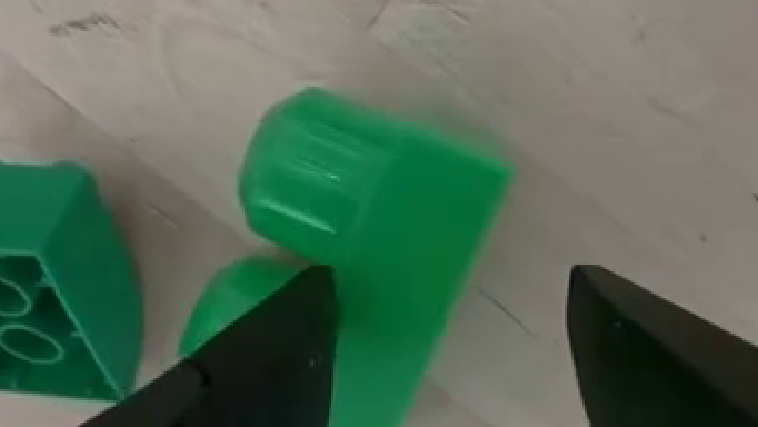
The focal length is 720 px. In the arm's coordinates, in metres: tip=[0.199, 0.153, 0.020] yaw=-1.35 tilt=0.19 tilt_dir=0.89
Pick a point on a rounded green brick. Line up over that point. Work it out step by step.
Rounded green brick: at (365, 267)
Where the gripper would land: (449, 286)
Offset right in the picture ≈ -0.013 m
Offset up in the picture ≈ 0.003 m
Picture right, in the arm's axes = (cos(yaw), sin(yaw)) = (cos(-1.35), sin(-1.35)) = (0.219, -0.976)
Picture up, in the arm's axes = (-sin(yaw), cos(yaw)) = (0.976, 0.219)
Move = offset right × picture right + offset up × picture up = -0.013 × (0.219, -0.976) + 0.003 × (0.976, 0.219) = (0.000, 0.013) m
Goal = tip + move = (0.199, 0.153) + (0.000, 0.013) = (0.199, 0.166) m
Distance to move = √(0.000² + 0.013²) = 0.013 m
Lined up to begin with (within 0.02 m)? 0.013 < 0.02, so yes
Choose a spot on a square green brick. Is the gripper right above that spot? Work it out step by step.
Square green brick: at (10, 267)
Where the gripper would land: (449, 286)
Offset right in the picture ≈ -0.074 m
Offset up in the picture ≈ -0.001 m
Picture right, in the arm's axes = (cos(yaw), sin(yaw)) = (cos(-1.35), sin(-1.35)) = (0.219, -0.976)
Picture up, in the arm's axes = (-sin(yaw), cos(yaw)) = (0.976, 0.219)
Move = offset right × picture right + offset up × picture up = -0.074 × (0.219, -0.976) + (-0.001) × (0.976, 0.219) = (-0.017, 0.072) m
Goal = tip + move = (0.199, 0.153) + (-0.017, 0.072) = (0.182, 0.225) m
Distance to move = √((-0.017)² + 0.072²) = 0.074 m
Lined up (within 0.02 m)? 0.074 ≥ 0.02, so no
